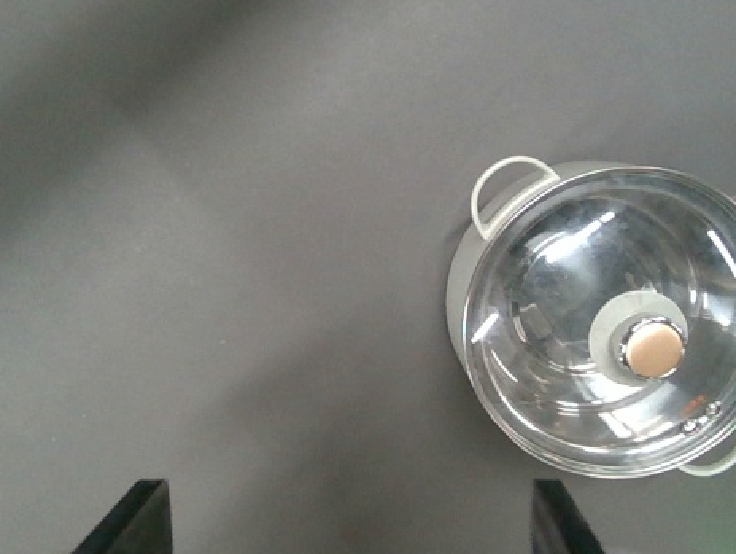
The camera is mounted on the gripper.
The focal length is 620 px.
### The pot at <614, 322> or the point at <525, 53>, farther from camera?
The point at <525, 53>.

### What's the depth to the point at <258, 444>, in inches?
24.3 inches.

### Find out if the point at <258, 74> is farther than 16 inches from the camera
Yes.

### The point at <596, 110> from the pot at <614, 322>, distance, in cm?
23.2 centimetres.

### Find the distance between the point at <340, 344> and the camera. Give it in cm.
59.8 centimetres.

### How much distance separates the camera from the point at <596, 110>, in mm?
560 millimetres.

